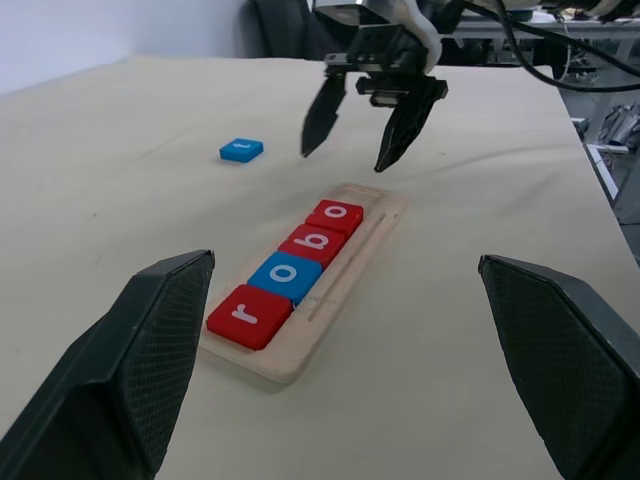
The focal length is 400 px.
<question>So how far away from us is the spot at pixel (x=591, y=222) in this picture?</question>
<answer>10.5 inches</answer>
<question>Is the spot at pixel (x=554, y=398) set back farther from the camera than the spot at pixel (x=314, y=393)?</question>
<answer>No</answer>
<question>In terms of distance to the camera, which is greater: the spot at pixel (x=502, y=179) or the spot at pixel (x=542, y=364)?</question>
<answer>The spot at pixel (x=502, y=179)</answer>
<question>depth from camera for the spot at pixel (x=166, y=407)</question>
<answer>2.8 inches</answer>
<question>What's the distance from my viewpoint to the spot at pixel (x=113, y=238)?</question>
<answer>10.5 inches</answer>
